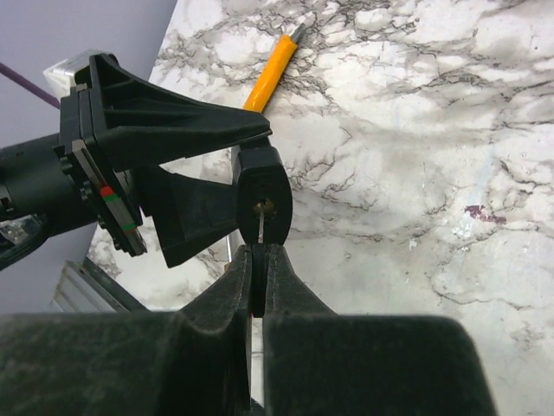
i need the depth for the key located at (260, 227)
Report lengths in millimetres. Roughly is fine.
Approximately 170 mm
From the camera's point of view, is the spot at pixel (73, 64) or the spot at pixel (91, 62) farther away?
The spot at pixel (73, 64)
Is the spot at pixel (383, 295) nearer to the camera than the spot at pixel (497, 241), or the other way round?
The spot at pixel (497, 241)
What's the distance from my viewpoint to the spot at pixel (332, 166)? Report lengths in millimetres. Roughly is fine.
Approximately 306 mm
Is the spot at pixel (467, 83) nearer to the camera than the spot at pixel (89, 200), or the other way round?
The spot at pixel (89, 200)
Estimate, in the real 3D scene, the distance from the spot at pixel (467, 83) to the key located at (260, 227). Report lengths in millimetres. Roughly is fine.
Approximately 199 mm
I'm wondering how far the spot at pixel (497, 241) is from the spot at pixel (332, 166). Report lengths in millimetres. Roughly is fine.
Approximately 141 mm
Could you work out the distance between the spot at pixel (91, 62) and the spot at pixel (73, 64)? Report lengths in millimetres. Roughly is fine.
Approximately 47 mm
